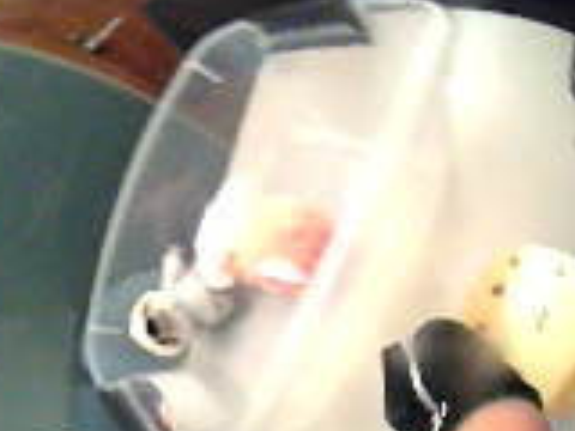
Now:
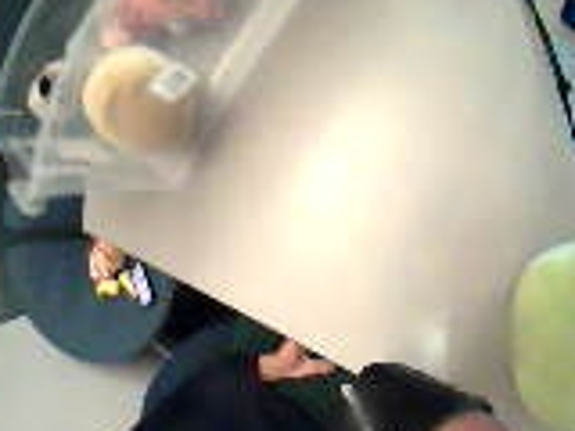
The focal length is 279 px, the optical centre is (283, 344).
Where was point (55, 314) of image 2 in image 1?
out of view
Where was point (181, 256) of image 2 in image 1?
out of view
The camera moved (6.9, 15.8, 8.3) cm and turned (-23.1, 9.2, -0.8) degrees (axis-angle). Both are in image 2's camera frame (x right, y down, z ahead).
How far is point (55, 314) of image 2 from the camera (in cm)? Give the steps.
Same point in image 1: out of view, so can't triangulate
Depth: about 96.7 cm
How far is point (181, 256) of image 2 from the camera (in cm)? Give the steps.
Same point in image 1: out of view, so can't triangulate
Depth: about 32.2 cm
